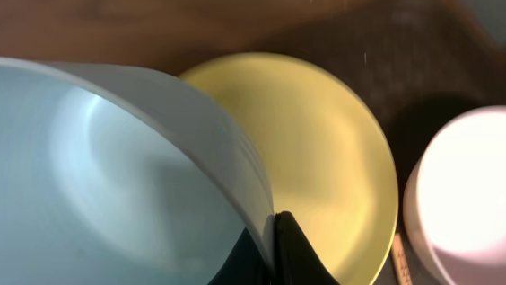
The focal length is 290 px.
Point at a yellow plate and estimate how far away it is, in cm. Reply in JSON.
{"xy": [307, 121], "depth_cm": 21.8}
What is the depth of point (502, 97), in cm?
22.4
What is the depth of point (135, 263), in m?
0.130
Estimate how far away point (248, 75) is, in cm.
21.9
